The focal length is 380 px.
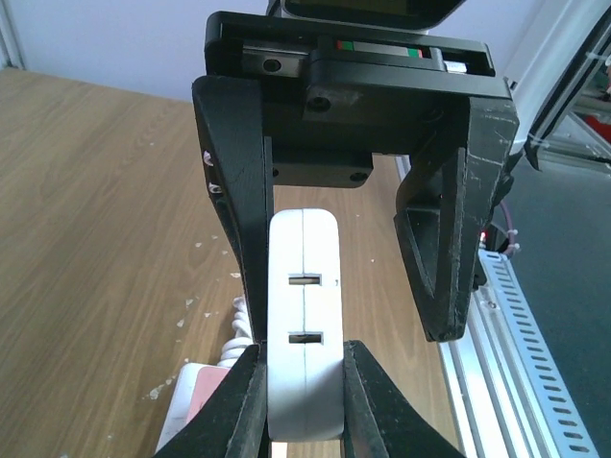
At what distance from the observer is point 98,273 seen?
378mm

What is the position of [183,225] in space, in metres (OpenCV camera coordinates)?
(-0.146, -0.005, 0.451)

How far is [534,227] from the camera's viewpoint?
1.929 ft

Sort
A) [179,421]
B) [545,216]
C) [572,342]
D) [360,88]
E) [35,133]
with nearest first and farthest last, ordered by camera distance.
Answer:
[360,88], [179,421], [572,342], [35,133], [545,216]

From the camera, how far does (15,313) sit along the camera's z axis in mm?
329

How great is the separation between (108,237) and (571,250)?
636mm

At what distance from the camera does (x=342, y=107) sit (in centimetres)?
13.1

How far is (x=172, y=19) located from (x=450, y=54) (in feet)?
2.124

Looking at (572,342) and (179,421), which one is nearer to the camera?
(179,421)

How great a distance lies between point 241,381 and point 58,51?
841 millimetres

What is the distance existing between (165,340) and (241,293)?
88 millimetres

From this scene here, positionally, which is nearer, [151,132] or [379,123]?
[379,123]

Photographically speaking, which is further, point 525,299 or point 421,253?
point 525,299

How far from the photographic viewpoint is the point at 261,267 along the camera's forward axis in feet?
0.354

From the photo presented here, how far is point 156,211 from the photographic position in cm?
45.9

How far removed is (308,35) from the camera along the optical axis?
0.126m

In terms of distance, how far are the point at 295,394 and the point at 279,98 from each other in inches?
4.33

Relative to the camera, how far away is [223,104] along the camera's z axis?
110 mm

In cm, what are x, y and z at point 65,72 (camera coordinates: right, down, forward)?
(-45.8, -29.9, 71.4)

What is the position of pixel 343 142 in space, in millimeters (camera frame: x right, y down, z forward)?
(16, -37, 163)

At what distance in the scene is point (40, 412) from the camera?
0.277 m

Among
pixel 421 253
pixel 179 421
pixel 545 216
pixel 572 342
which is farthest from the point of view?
pixel 545 216

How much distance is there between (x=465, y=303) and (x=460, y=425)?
0.272m
